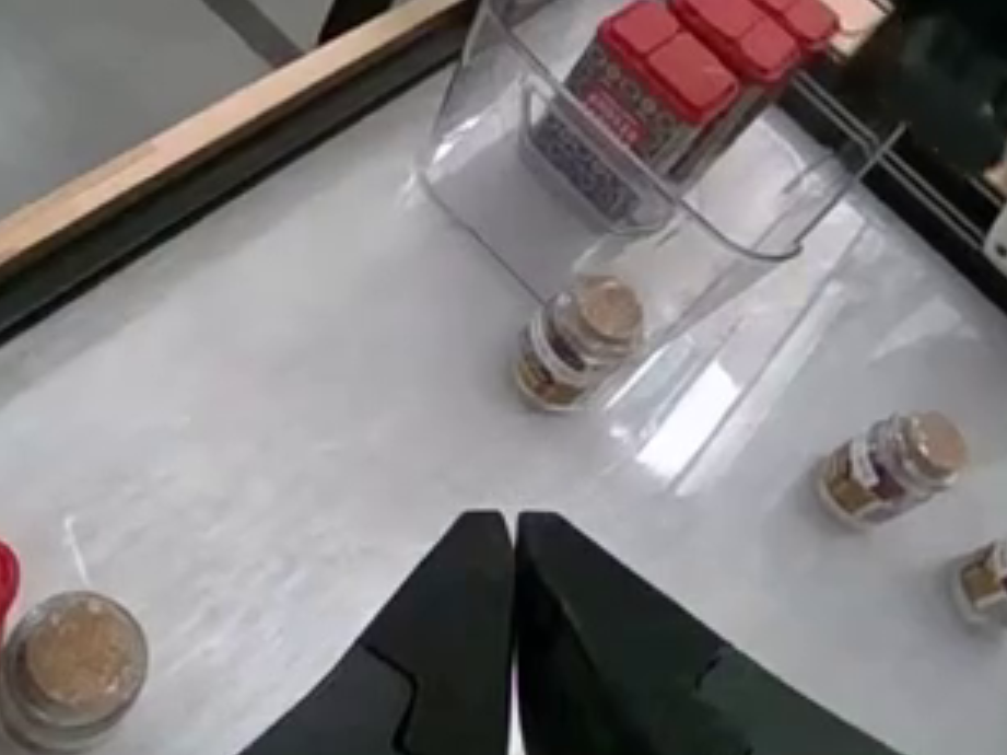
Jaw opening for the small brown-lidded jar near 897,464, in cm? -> My estimate is 4.1 centimetres.
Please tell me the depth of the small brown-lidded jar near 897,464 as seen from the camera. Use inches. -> 18.7 inches from the camera.
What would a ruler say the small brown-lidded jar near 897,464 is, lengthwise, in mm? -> It comes to about 67 millimetres.
